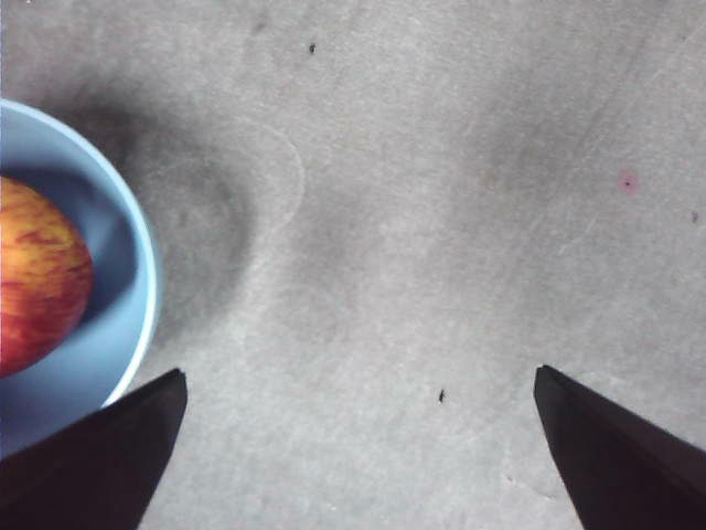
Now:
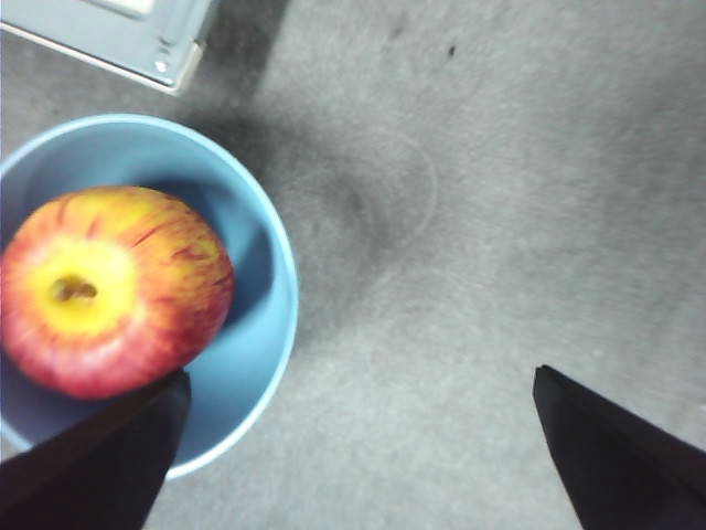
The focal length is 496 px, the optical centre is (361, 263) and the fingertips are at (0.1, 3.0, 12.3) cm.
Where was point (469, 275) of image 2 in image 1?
[336, 259]
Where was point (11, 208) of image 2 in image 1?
out of view
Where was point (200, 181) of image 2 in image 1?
[53, 168]
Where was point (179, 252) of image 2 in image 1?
[25, 235]
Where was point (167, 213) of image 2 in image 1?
[11, 196]
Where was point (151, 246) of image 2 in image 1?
out of view
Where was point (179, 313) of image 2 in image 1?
[27, 298]
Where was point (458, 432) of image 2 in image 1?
[330, 407]
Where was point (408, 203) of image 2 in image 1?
[277, 192]
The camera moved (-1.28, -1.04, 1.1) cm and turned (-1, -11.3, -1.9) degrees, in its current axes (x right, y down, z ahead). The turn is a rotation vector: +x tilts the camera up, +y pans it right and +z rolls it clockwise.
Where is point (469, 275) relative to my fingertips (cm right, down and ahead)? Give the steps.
In image 1: (336, 259)
Lens distortion: small
Without the rotation = (336, 259) rotated by (1, 11.3, 1.9) degrees = (435, 251)
Parallax in x = 435 − 469 = -34 px
Pixels from centre = 435 − 361 = 74 px
Depth = (focal length × move right − pixels from centre × move ahead) / parallax = (496 × (-1.28) − 74 × 1.1) / (-34) = (-634.88 − 81.4) / (-34) = -716.28 / (-34) = 21.1 cm
Right of the camera = (x − centre x) × depth / focal length = (469 − 361) × 21.1 / 496 = 4.6 cm
Down from the camera = (y − centre y) × depth / focal length = (275 − 263) × 21.1 / 496 = 0.5 cm
From the fingertips = (right, down, depth) − fingertips = (4.6, 0.5, 21.1) − (0.1, 3.0, 12.3) = (4.5, -2.5, 8.8) cm
Between the fingers? no
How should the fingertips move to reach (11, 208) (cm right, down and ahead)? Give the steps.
In image 1: out of view, so can't triangulate
Estimated depth ≈ 17.9 cm
Right of the camera = (x − centre x) × depth / focal length = (11 − 361) × 17.9 / 496 = -12.6 cm
Down from the camera = (y − centre y) × depth / focal length = (208 − 263) × 17.9 / 496 = -2.0 cm
From the fingertips = (right, down, depth) − fingertips = (-12.6, -2.0, 17.9) − (0.1, 3.0, 12.3) = (-12.7, -5.0, 5.6) cm
Between the fingers? no
